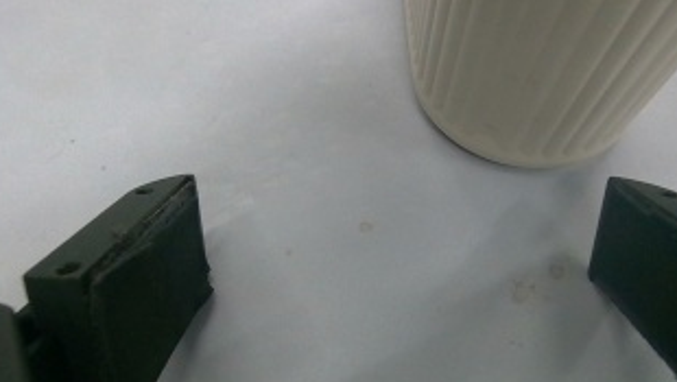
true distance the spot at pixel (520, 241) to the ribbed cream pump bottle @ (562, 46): 4.5 cm.
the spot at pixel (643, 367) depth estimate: 9.4 cm.
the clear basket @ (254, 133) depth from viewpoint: No clear basket in this image.
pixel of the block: Not in this picture.
